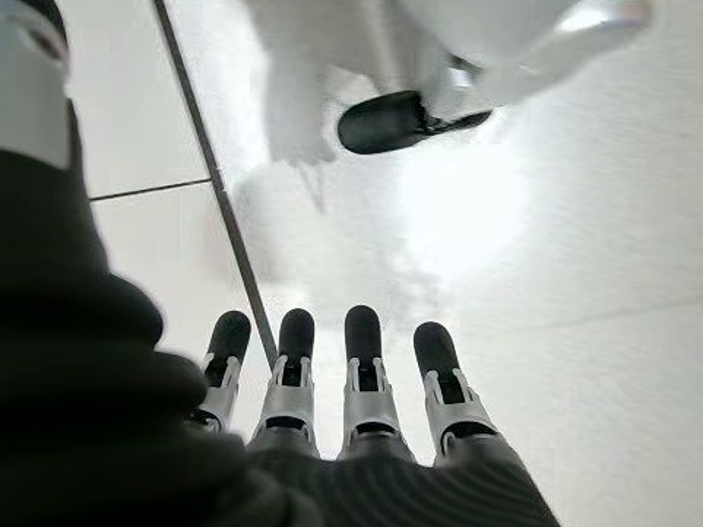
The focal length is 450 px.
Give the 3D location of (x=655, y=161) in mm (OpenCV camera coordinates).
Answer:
(354, -123, 579)

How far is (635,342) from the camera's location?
2.076 feet

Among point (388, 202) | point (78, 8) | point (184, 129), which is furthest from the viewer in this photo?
point (388, 202)

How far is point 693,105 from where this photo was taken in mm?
563

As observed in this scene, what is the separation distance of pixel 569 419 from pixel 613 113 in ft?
1.290

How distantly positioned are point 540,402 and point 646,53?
1.455ft

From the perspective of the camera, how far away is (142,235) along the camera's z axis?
0.358 meters

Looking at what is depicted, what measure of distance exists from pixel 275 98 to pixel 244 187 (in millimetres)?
122

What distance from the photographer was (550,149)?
578 millimetres

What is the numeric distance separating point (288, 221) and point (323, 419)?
0.285 m

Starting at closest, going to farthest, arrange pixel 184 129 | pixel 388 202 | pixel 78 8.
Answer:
pixel 78 8, pixel 184 129, pixel 388 202

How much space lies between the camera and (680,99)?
22.13 inches

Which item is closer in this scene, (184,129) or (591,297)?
(184,129)

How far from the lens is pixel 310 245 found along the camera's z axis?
0.614 meters

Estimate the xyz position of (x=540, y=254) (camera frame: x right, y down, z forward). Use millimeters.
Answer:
(235, -13, 610)

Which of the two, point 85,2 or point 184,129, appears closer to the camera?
point 85,2

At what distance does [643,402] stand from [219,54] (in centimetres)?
70.0

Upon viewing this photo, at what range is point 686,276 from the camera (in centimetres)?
61.1

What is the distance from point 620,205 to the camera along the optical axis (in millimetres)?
592

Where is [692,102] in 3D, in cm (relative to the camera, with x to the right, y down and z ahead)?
(38.4, -18.6, 56.2)

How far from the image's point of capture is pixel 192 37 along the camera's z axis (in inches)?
21.75

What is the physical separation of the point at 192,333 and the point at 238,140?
0.287m
